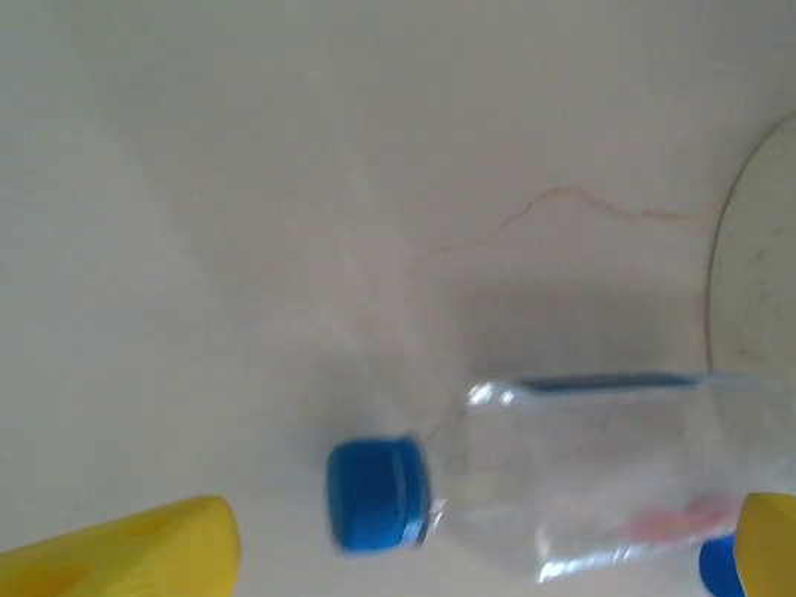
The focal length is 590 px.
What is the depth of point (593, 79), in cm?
22.8
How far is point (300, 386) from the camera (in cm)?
17.9
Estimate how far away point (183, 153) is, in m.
0.168
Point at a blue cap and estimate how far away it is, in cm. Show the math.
Pixel: (377, 480)
Edge pixels: (375, 440), (381, 550)
Apparent span = √((381 − 375)² + (550 − 440)²) = 110 px
Real span ≈ 2.8 cm
Depth = focal length × real span ÷ apparent span = 590 × 2.8 ÷ 110 = 15.0 cm
